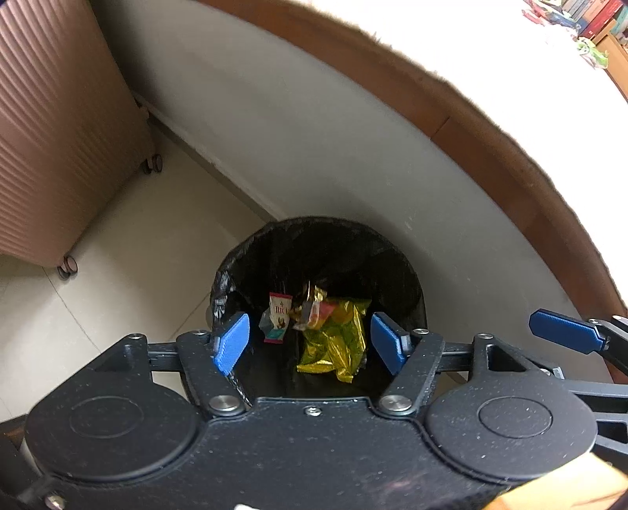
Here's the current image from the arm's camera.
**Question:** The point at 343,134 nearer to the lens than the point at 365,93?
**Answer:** No

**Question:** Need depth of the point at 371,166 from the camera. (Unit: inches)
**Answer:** 12.9 inches

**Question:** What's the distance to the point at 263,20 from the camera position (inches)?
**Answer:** 7.9 inches

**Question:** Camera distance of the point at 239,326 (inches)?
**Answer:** 4.4 inches

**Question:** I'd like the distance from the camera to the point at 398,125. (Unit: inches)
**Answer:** 9.7 inches

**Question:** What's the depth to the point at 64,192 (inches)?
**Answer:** 19.0 inches

